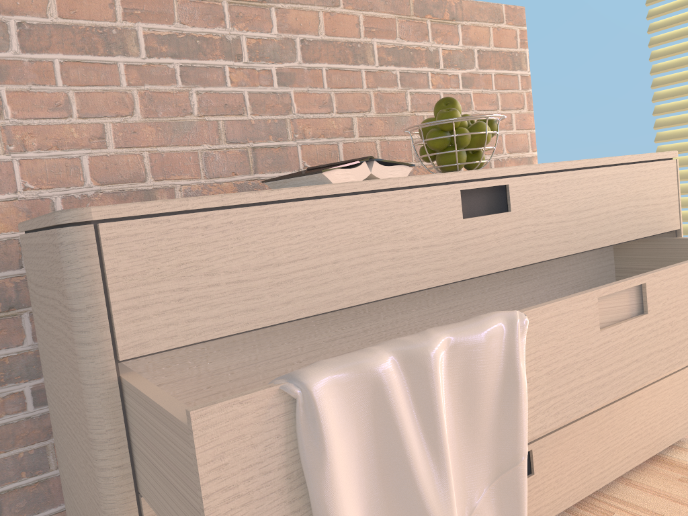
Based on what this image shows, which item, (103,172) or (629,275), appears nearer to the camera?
(103,172)

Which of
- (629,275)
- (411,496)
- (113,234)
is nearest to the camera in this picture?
(411,496)

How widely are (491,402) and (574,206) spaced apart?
0.54 m

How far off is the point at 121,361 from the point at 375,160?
1.59 ft

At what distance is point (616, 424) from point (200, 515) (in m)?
0.90

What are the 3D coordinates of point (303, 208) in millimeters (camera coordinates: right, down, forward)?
(-50, -60, 729)

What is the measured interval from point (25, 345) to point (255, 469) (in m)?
0.67

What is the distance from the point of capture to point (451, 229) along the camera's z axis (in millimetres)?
866

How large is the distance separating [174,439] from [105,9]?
84cm

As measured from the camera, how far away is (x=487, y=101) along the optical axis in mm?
1552

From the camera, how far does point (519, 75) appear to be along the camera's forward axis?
5.31ft

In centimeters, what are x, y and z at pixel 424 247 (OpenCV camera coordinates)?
(11, -1, 84)

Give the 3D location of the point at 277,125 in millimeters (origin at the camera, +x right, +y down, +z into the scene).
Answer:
(-136, -269, 1215)

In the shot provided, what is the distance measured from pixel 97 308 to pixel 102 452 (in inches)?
5.9

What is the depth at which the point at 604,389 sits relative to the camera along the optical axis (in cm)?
72

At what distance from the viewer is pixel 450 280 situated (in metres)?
0.87

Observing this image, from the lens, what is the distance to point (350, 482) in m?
0.50

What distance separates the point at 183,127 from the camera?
111cm

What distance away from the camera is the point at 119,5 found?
1042 millimetres

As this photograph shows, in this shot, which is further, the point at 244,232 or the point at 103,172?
the point at 103,172

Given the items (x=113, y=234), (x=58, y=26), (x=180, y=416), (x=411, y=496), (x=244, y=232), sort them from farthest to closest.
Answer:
(x=58, y=26) > (x=244, y=232) > (x=113, y=234) > (x=411, y=496) > (x=180, y=416)

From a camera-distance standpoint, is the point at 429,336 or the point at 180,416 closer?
the point at 180,416

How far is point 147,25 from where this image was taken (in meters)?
1.07
